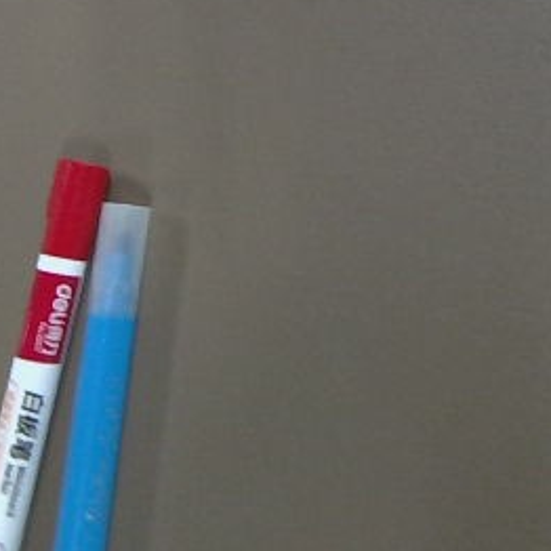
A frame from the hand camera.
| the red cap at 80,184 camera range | 0.320 m |
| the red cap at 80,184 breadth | 0.016 m |
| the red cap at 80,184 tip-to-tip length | 0.032 m |
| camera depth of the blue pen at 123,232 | 0.324 m |
